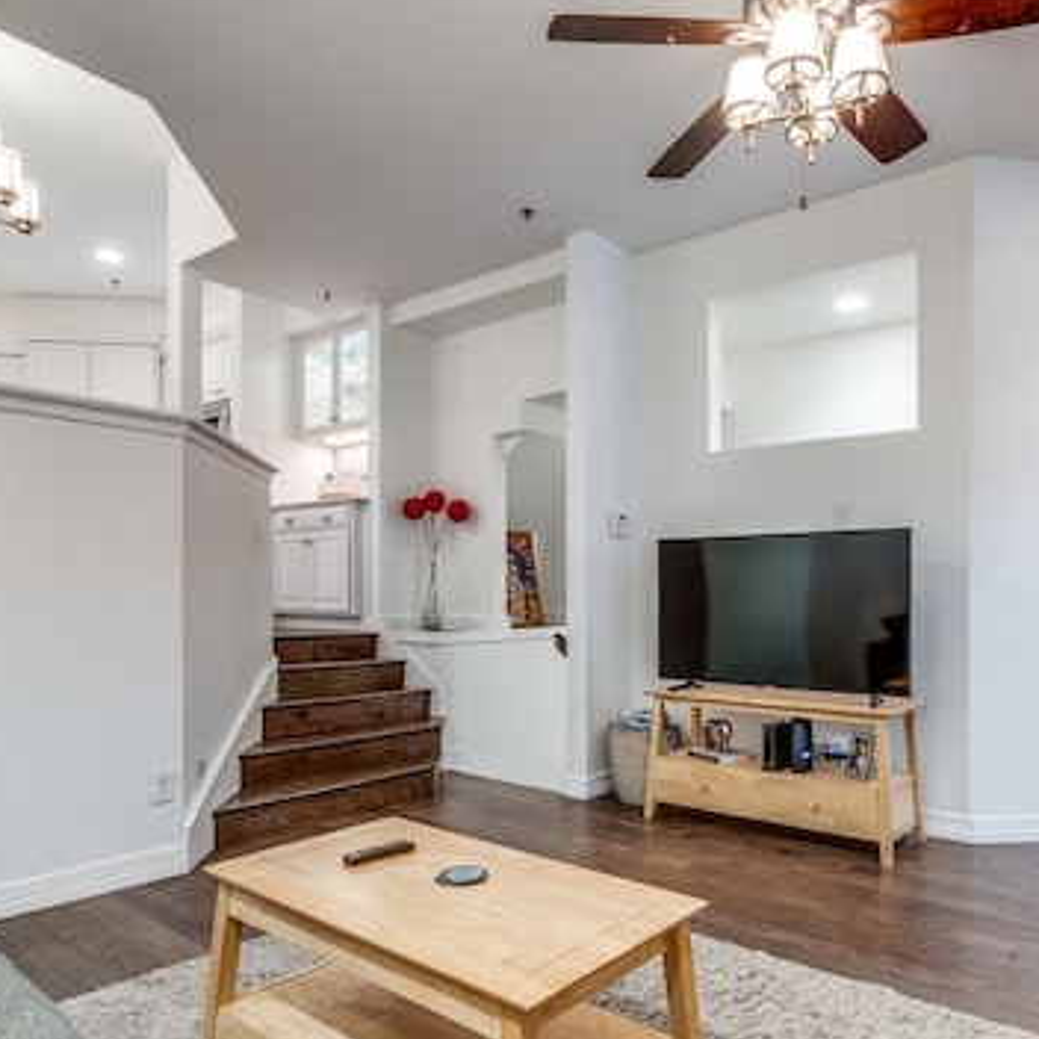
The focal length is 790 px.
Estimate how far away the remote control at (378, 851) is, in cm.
193.2
